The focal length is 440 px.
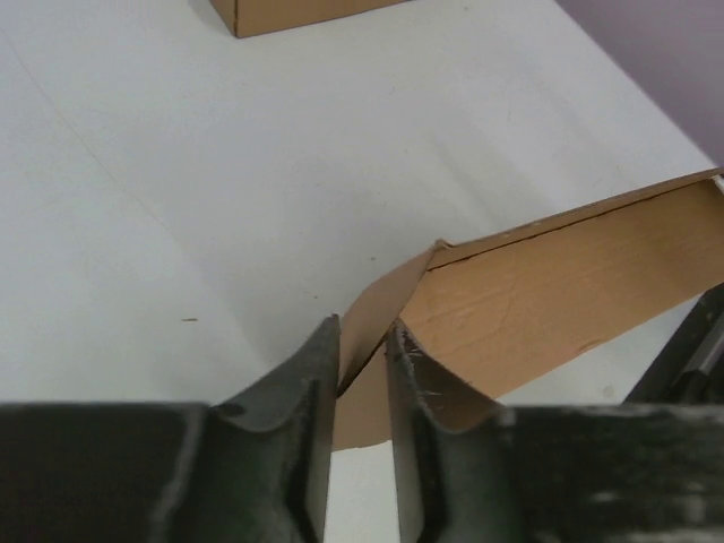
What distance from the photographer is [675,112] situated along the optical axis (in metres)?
0.66

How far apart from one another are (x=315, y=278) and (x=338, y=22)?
0.32m

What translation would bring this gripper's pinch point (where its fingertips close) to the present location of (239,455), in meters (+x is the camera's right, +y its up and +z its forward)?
(-0.010, 0.001, -0.109)

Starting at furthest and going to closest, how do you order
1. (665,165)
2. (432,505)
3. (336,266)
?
(665,165)
(336,266)
(432,505)

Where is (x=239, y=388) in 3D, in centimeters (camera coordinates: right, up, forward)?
(-9.4, -8.4, 32.6)

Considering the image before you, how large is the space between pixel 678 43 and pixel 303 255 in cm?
64.2

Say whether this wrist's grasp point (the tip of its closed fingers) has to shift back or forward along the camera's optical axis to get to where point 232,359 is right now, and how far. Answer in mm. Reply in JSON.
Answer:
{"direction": "forward", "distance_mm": 184}

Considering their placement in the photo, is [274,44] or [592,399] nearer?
[592,399]

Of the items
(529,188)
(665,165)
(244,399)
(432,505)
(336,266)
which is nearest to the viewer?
(432,505)

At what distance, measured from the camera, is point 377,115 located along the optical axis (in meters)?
0.47

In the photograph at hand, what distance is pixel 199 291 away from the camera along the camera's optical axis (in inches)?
13.58

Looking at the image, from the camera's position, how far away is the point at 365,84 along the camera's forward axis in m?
0.48

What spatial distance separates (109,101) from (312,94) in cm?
18.8

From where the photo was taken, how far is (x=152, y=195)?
0.36 metres

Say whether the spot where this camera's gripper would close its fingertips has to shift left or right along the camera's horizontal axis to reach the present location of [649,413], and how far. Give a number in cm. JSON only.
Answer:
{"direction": "right", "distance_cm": 2.4}

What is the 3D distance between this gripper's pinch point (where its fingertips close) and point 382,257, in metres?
0.26

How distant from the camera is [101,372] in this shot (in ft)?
1.00

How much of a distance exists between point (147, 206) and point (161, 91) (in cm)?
12.3

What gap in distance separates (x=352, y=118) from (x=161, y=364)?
0.980 ft

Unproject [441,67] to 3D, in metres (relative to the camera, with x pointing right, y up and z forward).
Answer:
(0.091, 0.250, 0.528)

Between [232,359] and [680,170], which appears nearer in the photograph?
[232,359]

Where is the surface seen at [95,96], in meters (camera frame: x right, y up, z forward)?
(-0.237, 0.156, 0.383)

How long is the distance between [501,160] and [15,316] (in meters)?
0.47

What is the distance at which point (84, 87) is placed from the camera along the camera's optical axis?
1.258 feet

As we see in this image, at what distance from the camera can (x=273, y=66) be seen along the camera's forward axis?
454 millimetres

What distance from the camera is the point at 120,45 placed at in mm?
410

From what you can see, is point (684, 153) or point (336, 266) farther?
point (684, 153)
